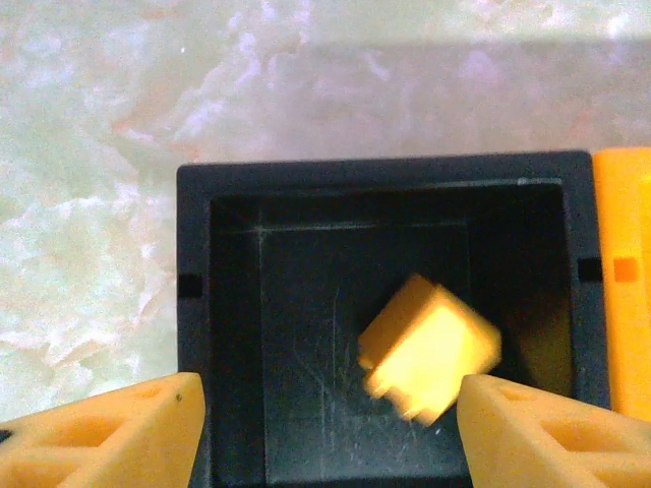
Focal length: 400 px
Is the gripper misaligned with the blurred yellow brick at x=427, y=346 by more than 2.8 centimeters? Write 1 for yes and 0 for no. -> 1
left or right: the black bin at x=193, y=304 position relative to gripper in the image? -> left
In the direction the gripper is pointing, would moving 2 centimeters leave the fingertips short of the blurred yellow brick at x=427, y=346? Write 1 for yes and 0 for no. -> 1
